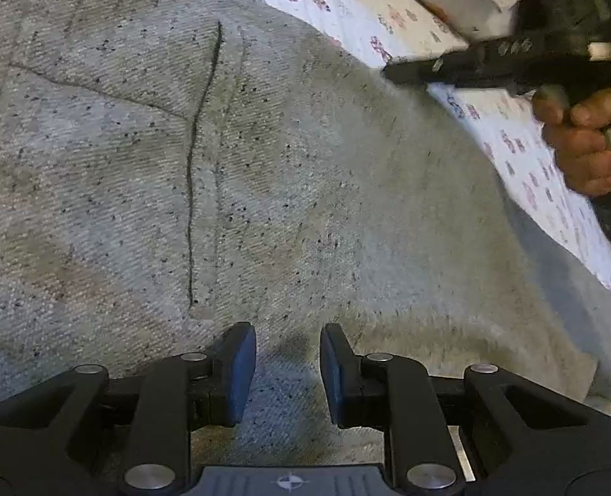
Guess how far point (443, 297) is from the lens. (in inches) Answer in JSON. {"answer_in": 9.9}
In terms of distance from the camera, does point (88, 157) exceed point (483, 29)? Answer in JSON. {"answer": false}
what depth is point (161, 125) at
(in inches) Answer in JSON. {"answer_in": 5.5}
checking depth order, point (44, 121) or point (257, 312) nearer the camera? Answer in JSON. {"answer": "point (44, 121)"}
